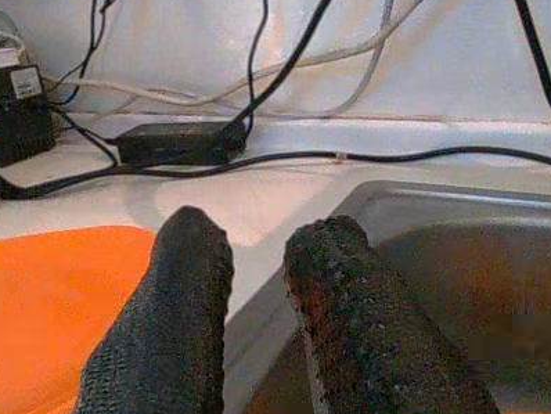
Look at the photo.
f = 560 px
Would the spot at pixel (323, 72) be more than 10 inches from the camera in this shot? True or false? True
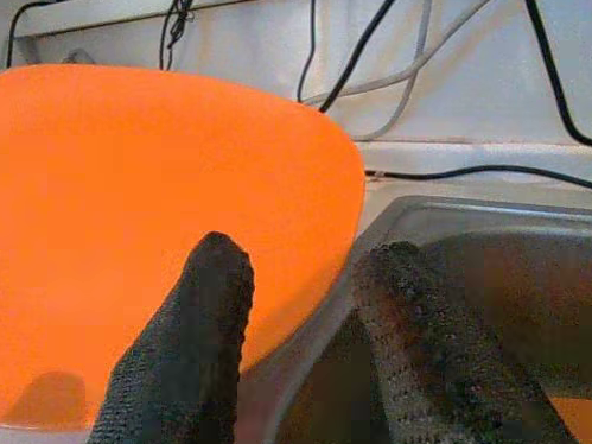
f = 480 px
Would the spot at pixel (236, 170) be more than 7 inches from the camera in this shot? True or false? True
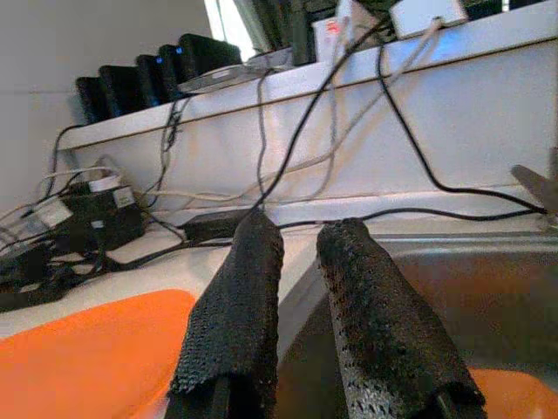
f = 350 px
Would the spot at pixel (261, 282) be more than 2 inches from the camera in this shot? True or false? True
